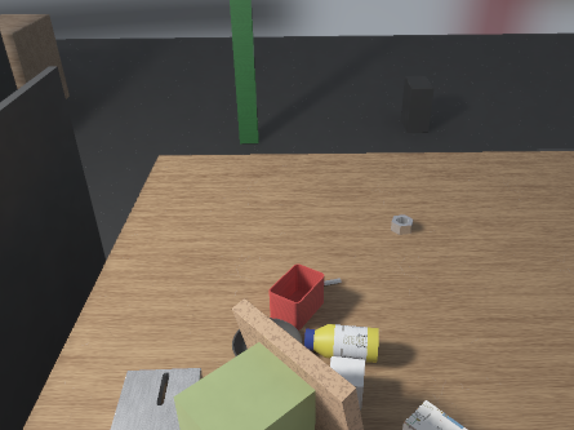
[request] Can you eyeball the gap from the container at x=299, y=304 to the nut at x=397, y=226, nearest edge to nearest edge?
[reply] ~24.4 cm
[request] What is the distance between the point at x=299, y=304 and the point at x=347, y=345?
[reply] ~9.7 cm
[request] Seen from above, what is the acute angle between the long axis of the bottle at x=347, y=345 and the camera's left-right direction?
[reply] ~8 degrees
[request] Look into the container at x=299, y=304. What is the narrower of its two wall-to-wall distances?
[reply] ~5.3 cm
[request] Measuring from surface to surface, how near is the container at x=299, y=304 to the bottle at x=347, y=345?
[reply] ~3.0 cm
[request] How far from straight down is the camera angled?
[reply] ~58 degrees
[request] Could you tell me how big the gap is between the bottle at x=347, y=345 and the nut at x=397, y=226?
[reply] ~29.9 cm
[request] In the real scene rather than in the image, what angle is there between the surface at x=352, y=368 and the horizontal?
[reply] ~0 degrees
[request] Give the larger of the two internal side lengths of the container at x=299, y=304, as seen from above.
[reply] ~8.0 cm
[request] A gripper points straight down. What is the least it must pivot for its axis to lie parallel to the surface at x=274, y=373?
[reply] ~90 degrees
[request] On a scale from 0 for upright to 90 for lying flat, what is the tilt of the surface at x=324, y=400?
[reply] ~13 degrees
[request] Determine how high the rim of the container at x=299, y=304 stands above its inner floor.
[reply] ~5.4 cm
